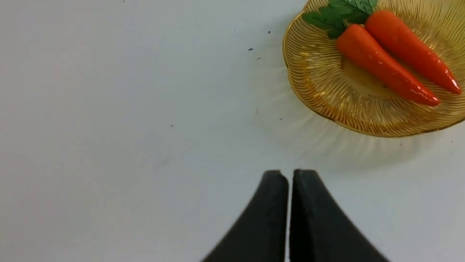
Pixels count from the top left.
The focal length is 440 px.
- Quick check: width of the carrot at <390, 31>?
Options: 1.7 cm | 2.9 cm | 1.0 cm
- 2.9 cm
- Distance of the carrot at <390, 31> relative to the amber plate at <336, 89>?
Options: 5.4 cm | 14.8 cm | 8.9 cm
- 8.9 cm
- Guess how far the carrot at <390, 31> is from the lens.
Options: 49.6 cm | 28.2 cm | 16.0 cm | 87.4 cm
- 49.6 cm
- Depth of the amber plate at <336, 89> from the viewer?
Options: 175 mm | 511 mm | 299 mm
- 511 mm
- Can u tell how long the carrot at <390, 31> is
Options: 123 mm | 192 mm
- 123 mm
